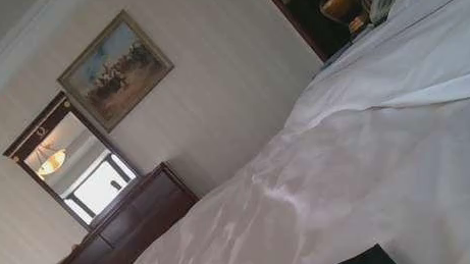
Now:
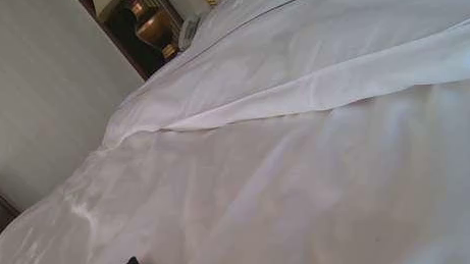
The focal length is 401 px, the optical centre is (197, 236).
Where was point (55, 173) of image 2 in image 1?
[228, 159]
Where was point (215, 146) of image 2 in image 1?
out of view
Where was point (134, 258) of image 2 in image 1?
[377, 245]
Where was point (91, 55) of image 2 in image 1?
[268, 39]
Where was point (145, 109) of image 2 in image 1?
[351, 86]
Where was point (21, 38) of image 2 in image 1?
[204, 30]
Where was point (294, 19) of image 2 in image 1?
out of view
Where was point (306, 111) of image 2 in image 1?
out of view
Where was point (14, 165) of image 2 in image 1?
[192, 151]
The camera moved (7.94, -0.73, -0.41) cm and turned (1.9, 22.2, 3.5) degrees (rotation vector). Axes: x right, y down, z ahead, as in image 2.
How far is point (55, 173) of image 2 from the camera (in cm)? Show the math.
Match in image 1: (228, 159)
Lens distortion: small
Without the rotation = (228, 159) rotated by (-1.9, -22.2, -3.5) degrees = (64, 173)
Shift in x = 64 - 55 = 9 px, too small to triangulate
Depth by eye ≈ 338.6 cm
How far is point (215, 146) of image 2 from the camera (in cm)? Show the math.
Match in image 1: out of view, so can't triangulate
Depth by eye ≈ 48.9 cm
